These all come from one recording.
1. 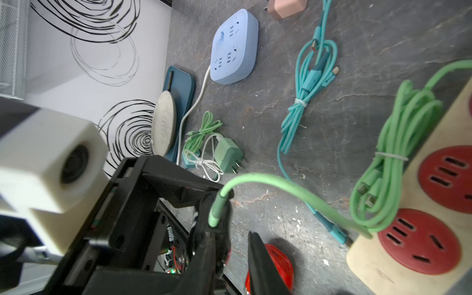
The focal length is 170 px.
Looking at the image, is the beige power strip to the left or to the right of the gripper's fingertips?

right

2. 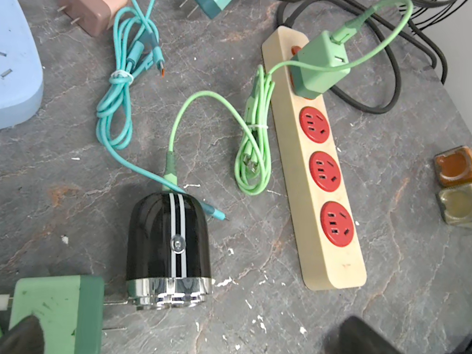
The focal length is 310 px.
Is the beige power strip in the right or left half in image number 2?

right

